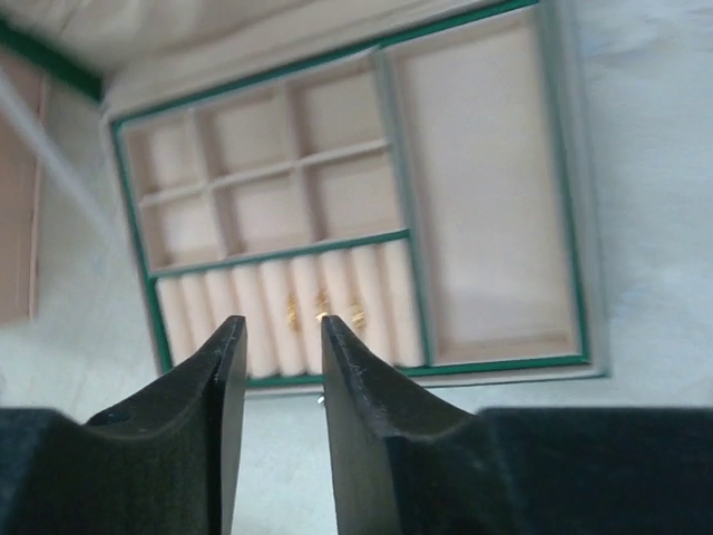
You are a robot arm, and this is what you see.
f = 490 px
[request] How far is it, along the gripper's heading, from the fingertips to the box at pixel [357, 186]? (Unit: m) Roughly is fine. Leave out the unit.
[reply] 0.10
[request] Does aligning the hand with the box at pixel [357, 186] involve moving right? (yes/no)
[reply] Yes
